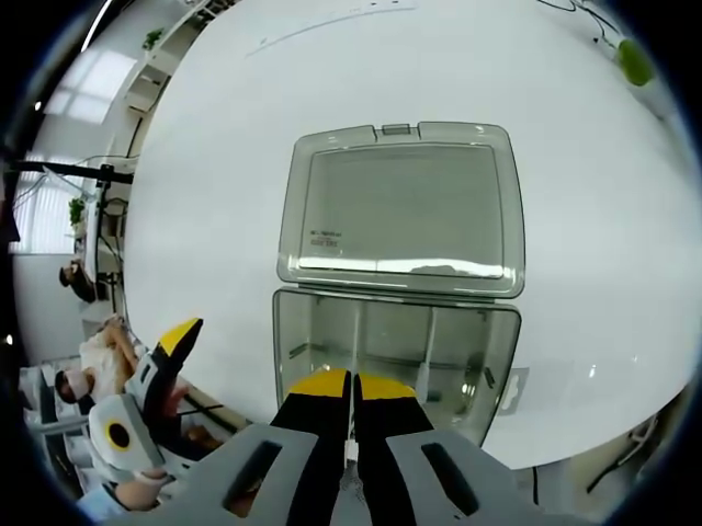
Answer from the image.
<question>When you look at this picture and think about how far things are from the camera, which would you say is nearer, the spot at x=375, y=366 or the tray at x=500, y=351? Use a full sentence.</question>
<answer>Out of the spot at x=375, y=366 and the tray at x=500, y=351, closest to the camera is the tray at x=500, y=351.</answer>
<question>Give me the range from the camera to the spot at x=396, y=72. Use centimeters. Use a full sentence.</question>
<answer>Along the camera's viewing axis, the spot at x=396, y=72 is 16.5 cm out.</answer>
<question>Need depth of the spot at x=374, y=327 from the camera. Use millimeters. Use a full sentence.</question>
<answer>Measured from the camera, the spot at x=374, y=327 is 177 mm away.</answer>
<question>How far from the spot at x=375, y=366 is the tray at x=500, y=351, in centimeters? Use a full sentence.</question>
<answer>The real-world distance between the tray at x=500, y=351 and the spot at x=375, y=366 is approximately 10.1 cm.</answer>
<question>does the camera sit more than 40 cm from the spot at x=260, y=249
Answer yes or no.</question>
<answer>No.</answer>
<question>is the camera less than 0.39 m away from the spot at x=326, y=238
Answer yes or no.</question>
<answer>Yes.</answer>
